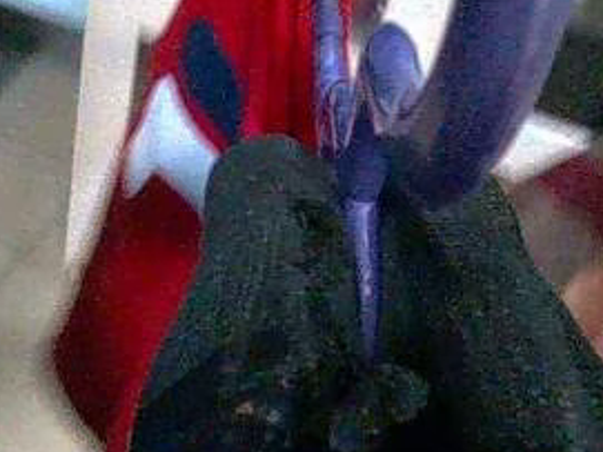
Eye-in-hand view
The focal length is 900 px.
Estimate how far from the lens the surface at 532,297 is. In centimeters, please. It's about 6.8 cm away.
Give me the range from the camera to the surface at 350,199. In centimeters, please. 8.3 cm, roughly.
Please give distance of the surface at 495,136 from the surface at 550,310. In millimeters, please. ~16 mm
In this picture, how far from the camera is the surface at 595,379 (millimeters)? About 66 mm.
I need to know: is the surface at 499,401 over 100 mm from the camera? No.
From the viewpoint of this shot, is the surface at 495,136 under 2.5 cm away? No.
